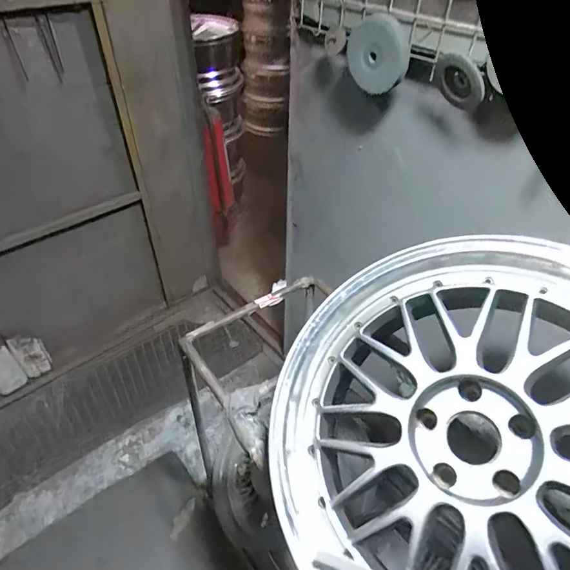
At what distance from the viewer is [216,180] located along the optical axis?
1722mm

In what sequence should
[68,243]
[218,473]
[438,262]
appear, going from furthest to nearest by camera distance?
[68,243]
[218,473]
[438,262]

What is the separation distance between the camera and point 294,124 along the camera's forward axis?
1.013m

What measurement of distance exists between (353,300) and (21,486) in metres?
1.230

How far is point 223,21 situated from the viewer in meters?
1.694

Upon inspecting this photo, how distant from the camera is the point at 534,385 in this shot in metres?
0.516

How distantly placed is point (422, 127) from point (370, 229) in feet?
1.136

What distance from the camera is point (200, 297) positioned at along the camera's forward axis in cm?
179.5

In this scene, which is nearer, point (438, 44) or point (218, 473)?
point (438, 44)

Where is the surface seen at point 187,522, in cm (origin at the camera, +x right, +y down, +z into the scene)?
(-28.3, 68.8, 119.5)

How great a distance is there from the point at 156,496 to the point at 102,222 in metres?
0.915

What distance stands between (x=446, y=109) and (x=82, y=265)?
56.93 inches

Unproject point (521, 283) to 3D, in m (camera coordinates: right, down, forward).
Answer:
(0.314, -0.002, 0.547)

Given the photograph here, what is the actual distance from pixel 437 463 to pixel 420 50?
0.627 meters

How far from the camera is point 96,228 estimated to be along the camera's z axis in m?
1.474

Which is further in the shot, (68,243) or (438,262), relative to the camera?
(68,243)

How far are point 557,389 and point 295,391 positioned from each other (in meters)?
0.337

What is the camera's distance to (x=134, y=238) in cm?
158.9

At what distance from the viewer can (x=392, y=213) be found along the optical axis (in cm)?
104.3

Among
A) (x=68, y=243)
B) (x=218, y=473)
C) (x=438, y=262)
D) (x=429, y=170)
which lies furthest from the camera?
(x=68, y=243)

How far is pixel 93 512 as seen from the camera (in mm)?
1209

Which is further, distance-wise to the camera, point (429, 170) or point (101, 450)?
point (101, 450)

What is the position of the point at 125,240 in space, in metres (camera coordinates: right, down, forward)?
(-0.613, -0.172, 1.585)
